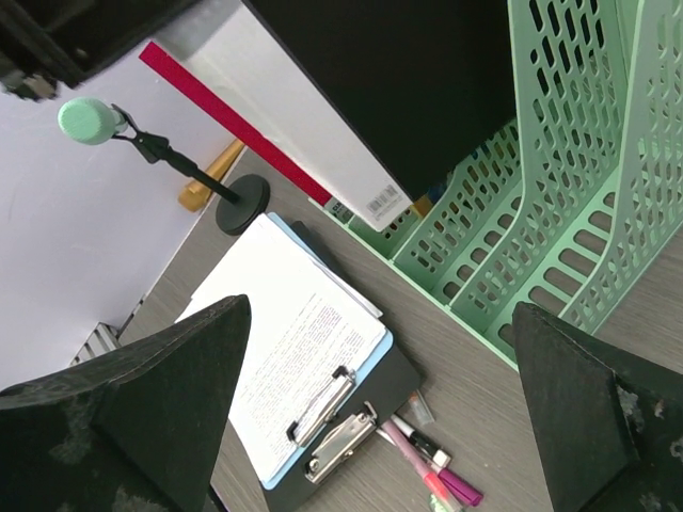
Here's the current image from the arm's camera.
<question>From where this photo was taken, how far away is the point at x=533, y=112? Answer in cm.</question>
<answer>About 32.2 centimeters from the camera.</answer>
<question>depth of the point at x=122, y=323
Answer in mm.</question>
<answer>It's about 932 millimeters away.</answer>
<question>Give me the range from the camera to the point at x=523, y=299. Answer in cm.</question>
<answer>Roughly 43.5 centimeters.</answer>
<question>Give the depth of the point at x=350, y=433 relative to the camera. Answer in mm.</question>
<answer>464 millimeters or so.</answer>
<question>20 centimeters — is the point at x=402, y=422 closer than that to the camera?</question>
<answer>nope</answer>
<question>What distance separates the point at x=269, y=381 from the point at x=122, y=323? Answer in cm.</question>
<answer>They're about 50.0 centimeters apart.</answer>
